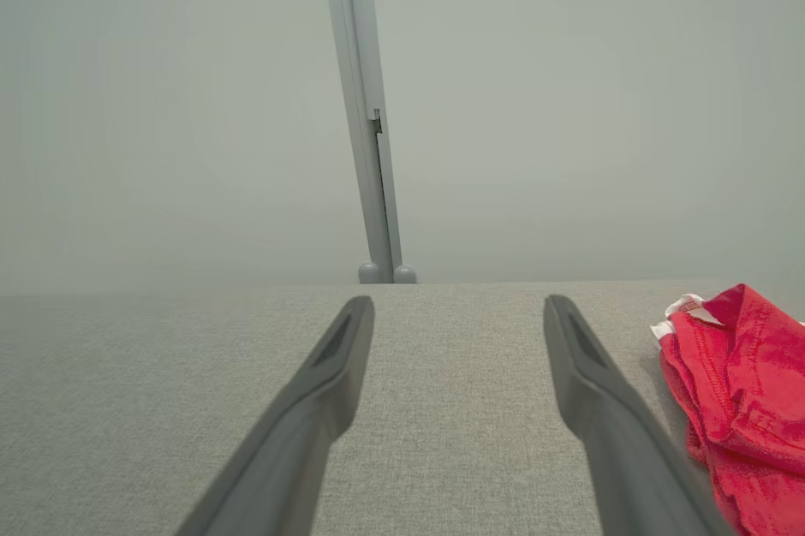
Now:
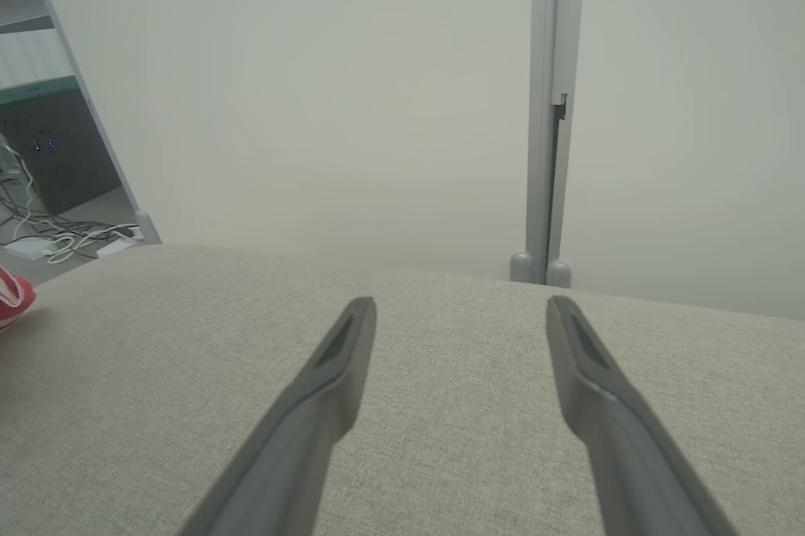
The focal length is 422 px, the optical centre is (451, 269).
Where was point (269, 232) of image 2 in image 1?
[89, 279]
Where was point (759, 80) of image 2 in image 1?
[534, 88]
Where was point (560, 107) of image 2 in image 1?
[376, 122]
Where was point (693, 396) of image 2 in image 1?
[477, 350]
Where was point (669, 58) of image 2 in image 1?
[460, 73]
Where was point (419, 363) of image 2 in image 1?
[222, 370]
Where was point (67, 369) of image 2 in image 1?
out of view
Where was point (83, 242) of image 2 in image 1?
out of view
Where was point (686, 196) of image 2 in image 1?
[498, 193]
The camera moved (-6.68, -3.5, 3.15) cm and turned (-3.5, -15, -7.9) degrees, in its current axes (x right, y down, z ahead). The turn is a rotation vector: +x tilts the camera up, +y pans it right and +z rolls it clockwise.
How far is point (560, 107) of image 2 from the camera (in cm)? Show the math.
In image 1: (376, 122)
Lens distortion: small
Without the rotation = (376, 122) rotated by (3.5, 15, 7.9) degrees = (510, 92)
Parallax in x = 510 - 560 = -50 px
Pixels from centre = 510 - 451 = 59 px
Depth = (focal length · move right - pixels from centre · move ahead) / parallax = (422 · (-6.68) - 59 · 3.15) / (-50) = (-2818.96 - 185.85) / (-50) = -3004.81 / (-50) = 60.1 cm
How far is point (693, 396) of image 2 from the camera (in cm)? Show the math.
In image 1: (477, 350)
Lens distortion: small
Without the rotation = (477, 350) rotated by (3.5, 15, 7.9) degrees = (581, 337)
Parallax in x = 581 - 693 = -112 px
Pixels from centre = 581 - 451 = 130 px
Depth = (focal length · move right - pixels from centre · move ahead) / parallax = (422 · (-6.68) - 130 · 3.15) / (-112) = (-2818.96 - 409.5) / (-112) = -3228.46 / (-112) = 28.8 cm
